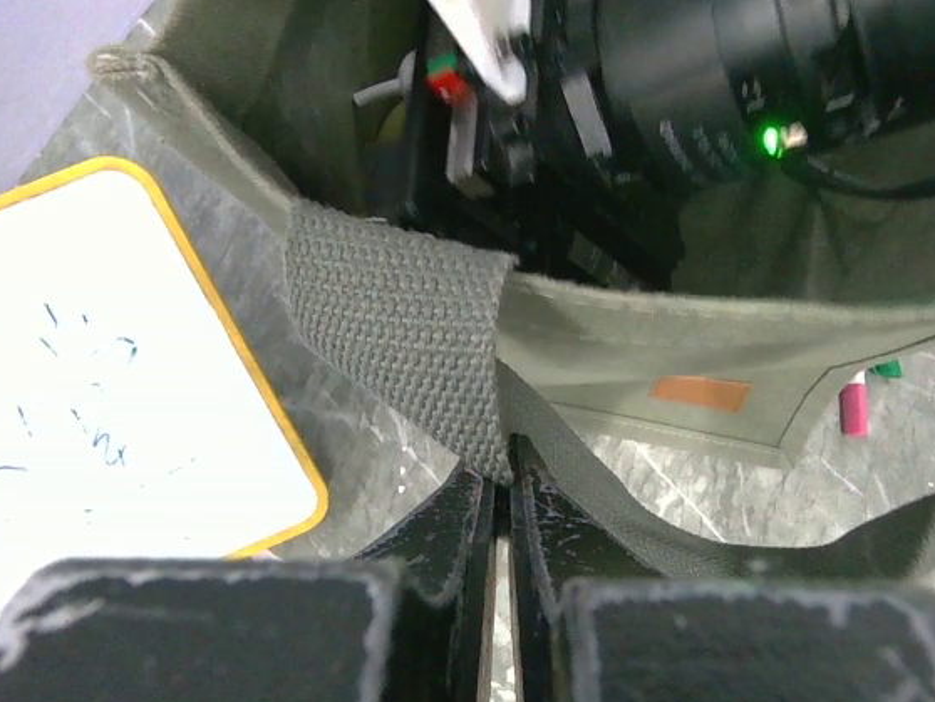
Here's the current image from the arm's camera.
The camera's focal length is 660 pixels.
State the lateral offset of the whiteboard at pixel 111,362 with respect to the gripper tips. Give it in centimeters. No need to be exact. left 20 cm
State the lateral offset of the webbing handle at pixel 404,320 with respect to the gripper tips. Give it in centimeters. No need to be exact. left 2 cm
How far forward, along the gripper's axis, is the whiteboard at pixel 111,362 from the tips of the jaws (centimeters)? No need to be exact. 12 cm
